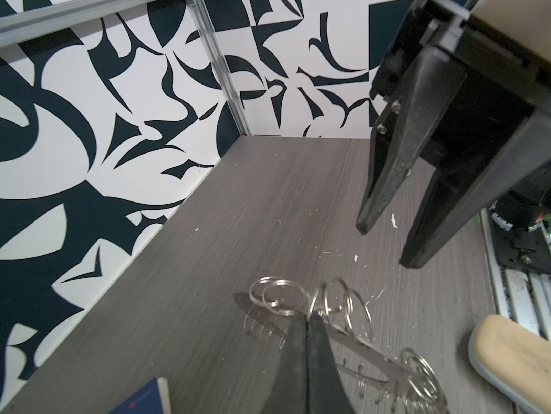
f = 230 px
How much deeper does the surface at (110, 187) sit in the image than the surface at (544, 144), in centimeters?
48.8

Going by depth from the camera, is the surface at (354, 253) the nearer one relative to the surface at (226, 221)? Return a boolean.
true

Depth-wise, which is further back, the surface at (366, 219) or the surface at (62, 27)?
surface at (62, 27)

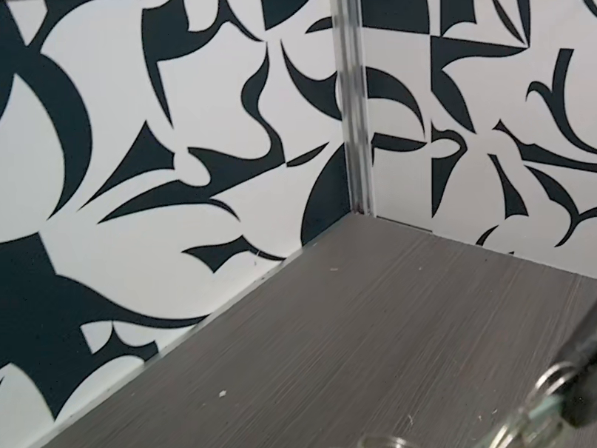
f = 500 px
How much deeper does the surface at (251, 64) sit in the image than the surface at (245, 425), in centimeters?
17.9

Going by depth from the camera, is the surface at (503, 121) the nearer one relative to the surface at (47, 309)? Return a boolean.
false

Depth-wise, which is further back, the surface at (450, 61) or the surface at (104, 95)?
surface at (450, 61)

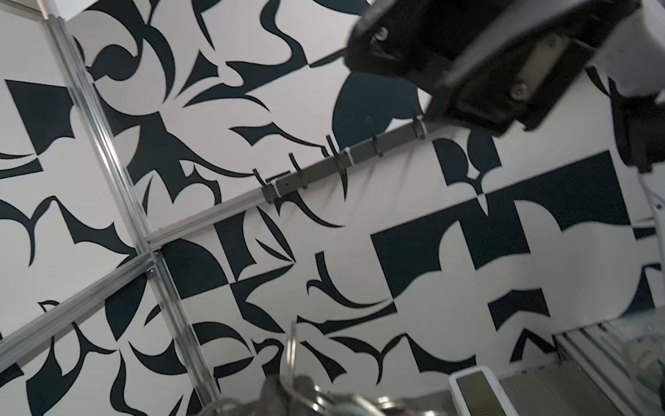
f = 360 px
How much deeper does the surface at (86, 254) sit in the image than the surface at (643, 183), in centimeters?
17.7

